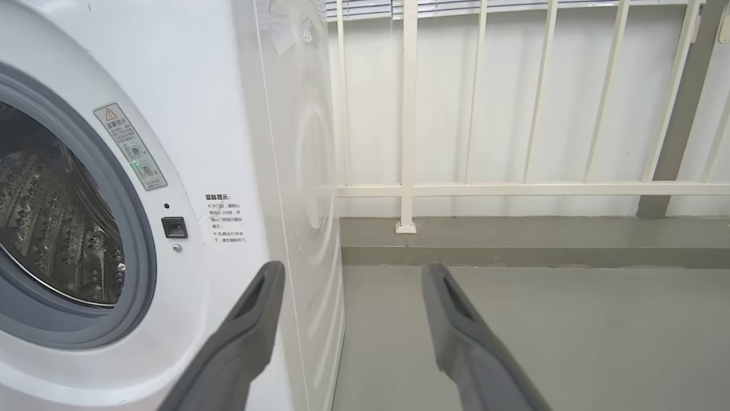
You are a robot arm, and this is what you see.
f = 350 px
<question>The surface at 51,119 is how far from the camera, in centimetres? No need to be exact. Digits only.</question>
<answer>31</answer>
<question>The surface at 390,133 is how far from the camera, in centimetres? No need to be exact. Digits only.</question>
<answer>135</answer>
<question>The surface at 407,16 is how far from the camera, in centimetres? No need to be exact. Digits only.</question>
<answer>110</answer>
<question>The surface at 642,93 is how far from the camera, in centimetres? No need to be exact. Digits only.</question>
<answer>134</answer>
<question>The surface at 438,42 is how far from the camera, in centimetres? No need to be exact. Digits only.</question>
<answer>128</answer>
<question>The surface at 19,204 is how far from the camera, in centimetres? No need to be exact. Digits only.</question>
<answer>59</answer>
